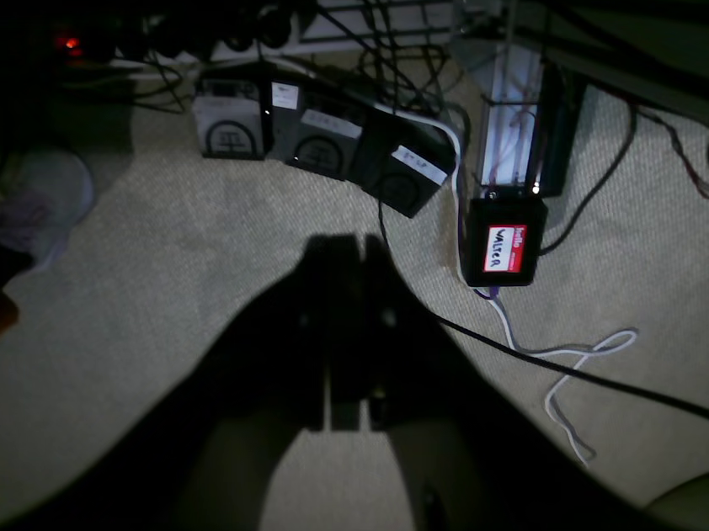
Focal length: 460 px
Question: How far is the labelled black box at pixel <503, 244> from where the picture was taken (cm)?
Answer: 67.9

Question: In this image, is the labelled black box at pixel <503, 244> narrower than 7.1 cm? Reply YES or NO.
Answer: NO.

